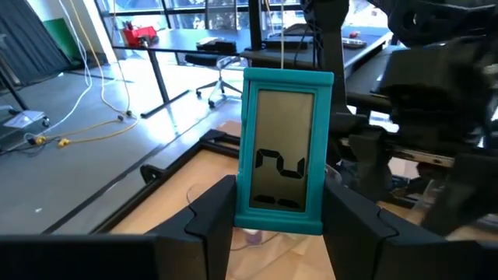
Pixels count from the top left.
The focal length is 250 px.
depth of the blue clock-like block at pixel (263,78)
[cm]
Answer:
9.7
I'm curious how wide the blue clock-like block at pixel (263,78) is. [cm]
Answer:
3.3
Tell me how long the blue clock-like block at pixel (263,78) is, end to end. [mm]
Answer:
61
